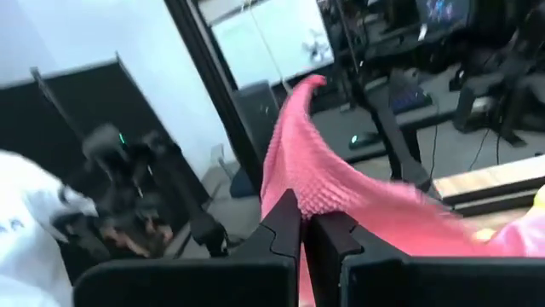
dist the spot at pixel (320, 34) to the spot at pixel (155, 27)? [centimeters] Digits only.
176

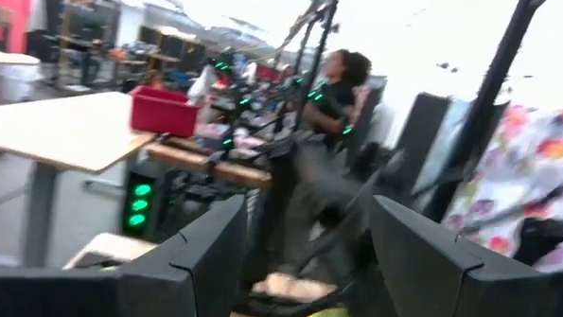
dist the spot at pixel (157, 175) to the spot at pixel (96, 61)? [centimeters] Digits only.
378

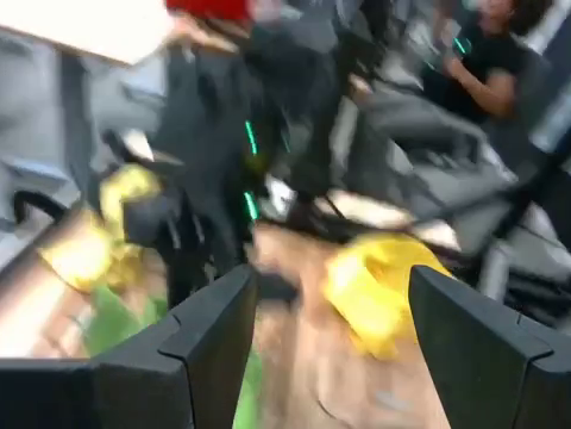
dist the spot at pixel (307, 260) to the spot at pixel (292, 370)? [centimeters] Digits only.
22

